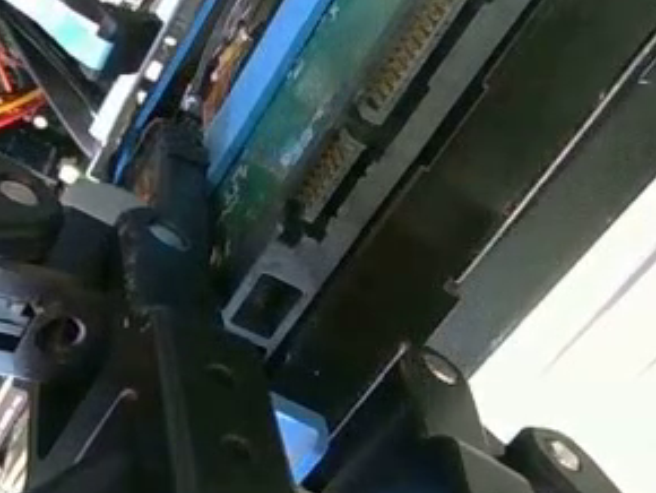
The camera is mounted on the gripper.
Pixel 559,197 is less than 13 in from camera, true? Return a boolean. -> true
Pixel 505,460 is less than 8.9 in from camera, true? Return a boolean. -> true
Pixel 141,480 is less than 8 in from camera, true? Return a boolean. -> true
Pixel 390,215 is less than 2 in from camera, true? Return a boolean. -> false
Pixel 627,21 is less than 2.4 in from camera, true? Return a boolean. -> false
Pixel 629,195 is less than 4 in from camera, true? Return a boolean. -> false
